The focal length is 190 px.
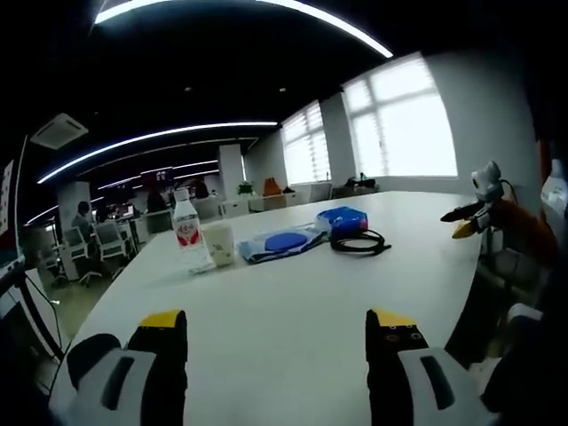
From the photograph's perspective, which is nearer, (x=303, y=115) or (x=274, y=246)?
(x=274, y=246)

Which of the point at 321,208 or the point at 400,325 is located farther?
the point at 321,208

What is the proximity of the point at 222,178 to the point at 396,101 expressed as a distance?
4.927 metres

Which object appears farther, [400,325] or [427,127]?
[427,127]

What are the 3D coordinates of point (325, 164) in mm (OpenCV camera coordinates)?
(912, -1241, 3672)

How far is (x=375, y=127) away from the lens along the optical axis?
7.950ft

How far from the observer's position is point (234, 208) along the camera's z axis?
119.05 inches

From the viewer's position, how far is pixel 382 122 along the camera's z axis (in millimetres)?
2295

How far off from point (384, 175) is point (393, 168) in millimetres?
202

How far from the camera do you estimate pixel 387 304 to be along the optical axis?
195 mm

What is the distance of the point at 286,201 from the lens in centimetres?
358.0

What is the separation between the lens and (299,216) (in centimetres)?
90.6

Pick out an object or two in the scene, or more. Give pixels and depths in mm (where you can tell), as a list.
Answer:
- coiled black cable (359, 242)
- paper cup (219, 243): 385 mm
- clear water bottle (186, 232)
- blue bag (343, 219): 503 mm
- white table (293, 297): 256 mm

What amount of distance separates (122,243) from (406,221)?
3.212 m

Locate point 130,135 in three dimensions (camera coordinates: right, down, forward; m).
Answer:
(-3.383, -2.020, 2.862)

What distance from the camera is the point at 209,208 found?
2.771 metres

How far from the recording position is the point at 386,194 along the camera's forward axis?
1.406 m

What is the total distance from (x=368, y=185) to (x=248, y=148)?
473.8cm
